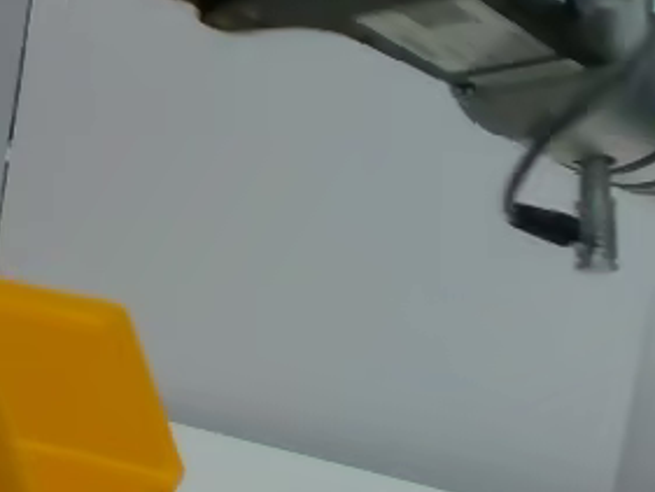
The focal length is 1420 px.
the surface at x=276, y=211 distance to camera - 86.9cm
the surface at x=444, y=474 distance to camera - 86.7cm
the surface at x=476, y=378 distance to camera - 85.8cm
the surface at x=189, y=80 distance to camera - 87.2cm
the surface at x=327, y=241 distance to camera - 86.5cm
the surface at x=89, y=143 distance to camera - 88.7cm
